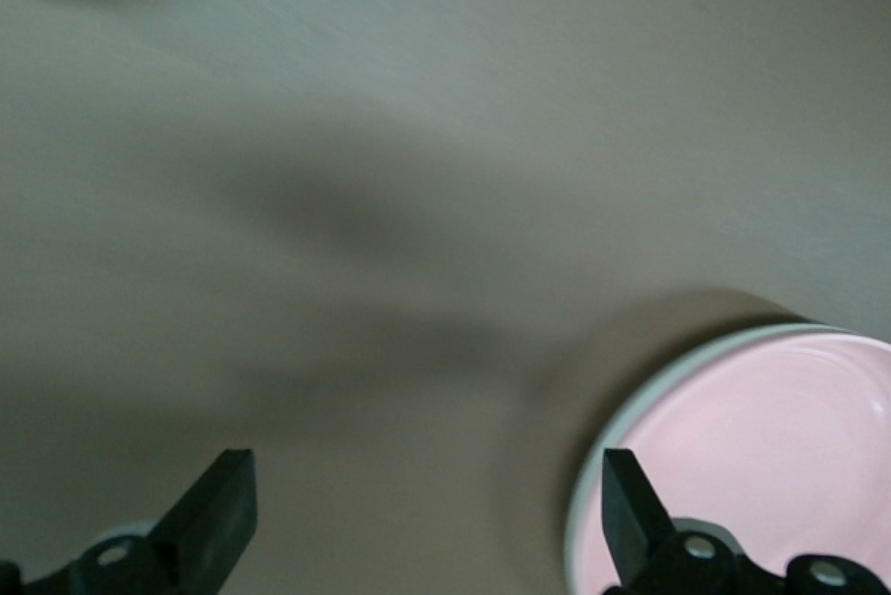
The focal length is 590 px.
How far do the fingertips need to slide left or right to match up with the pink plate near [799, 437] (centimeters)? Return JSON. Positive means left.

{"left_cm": -17.6}

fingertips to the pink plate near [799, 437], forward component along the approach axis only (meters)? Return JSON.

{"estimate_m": 0.124}

